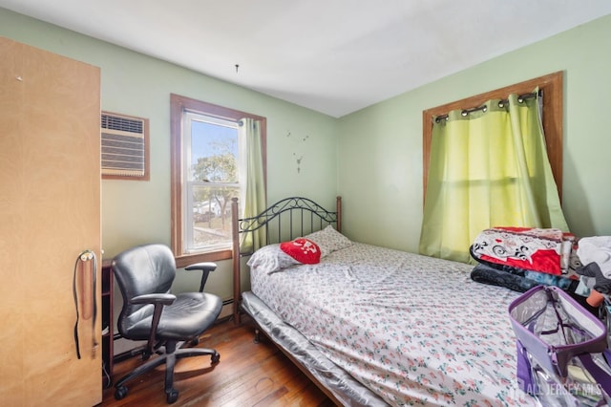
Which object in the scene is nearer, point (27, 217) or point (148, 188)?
point (27, 217)

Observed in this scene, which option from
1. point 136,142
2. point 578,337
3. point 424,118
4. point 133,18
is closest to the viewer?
point 578,337

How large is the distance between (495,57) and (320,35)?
1.63 metres

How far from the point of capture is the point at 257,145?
252cm

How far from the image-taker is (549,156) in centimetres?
178

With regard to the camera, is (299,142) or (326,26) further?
(299,142)

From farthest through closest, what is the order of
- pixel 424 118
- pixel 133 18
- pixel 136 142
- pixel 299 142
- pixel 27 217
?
pixel 299 142
pixel 424 118
pixel 136 142
pixel 133 18
pixel 27 217

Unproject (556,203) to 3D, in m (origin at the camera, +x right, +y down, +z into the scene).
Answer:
(1.91, 0.00, 1.68)

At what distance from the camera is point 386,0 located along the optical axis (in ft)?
4.61

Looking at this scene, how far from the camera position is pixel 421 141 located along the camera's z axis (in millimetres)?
2525

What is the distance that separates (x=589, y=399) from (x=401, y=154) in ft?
7.93

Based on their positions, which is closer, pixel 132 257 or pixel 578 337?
pixel 578 337

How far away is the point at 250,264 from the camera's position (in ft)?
7.38

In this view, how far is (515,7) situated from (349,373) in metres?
2.52

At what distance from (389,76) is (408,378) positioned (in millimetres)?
2518

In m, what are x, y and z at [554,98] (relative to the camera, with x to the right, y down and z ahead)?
(1.96, -0.83, 1.74)

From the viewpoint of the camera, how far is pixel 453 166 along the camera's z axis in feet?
7.35

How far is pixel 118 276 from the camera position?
145 cm

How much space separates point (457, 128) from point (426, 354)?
2135 mm

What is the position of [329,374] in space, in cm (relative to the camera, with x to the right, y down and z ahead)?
(14, 99, 128)

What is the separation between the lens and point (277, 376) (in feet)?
5.23

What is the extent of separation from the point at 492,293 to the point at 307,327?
4.11 ft

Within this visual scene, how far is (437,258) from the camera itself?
234 cm
